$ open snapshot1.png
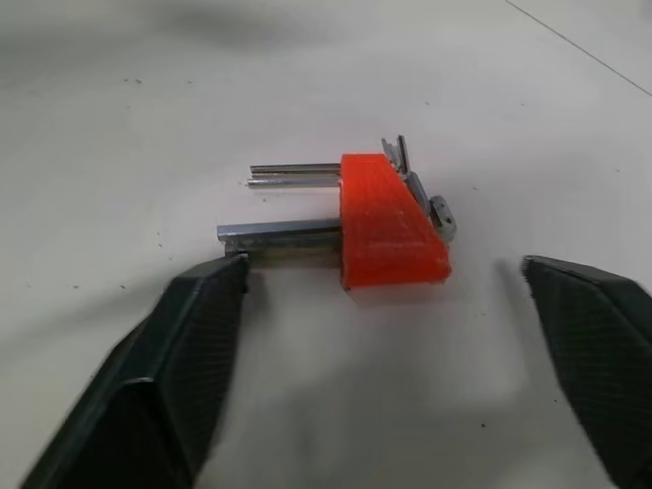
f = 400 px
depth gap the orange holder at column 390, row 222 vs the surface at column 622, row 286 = 1.2 inches
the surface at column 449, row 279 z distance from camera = 4.2 inches
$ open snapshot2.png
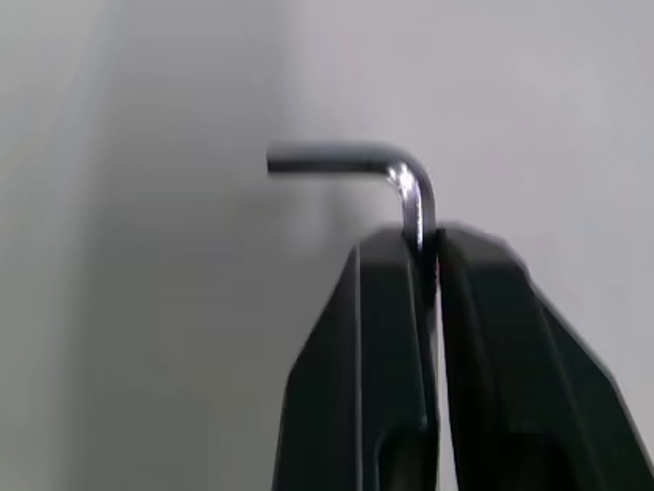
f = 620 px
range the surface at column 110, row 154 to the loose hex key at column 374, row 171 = 2.7 inches
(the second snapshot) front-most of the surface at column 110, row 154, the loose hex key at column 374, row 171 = the loose hex key at column 374, row 171
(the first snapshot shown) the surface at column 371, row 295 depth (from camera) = 4.0 inches
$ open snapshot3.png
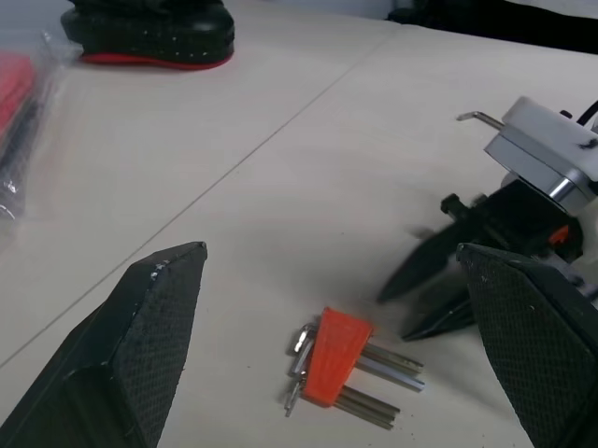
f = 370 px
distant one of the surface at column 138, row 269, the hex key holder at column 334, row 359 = the hex key holder at column 334, row 359
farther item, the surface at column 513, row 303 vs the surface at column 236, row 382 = the surface at column 236, row 382
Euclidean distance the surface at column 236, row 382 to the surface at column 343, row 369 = 2.0 inches
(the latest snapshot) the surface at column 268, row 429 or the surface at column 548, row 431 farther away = the surface at column 268, row 429
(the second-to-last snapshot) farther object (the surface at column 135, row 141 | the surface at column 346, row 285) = the surface at column 135, row 141
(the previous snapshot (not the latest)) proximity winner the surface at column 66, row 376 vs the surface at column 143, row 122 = the surface at column 66, row 376
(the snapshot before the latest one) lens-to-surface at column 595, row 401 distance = 2.5 inches
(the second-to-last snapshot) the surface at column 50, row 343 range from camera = 5.0 inches
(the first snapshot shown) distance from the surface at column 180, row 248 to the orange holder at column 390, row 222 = 2.1 inches
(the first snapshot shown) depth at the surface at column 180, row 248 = 4.1 inches
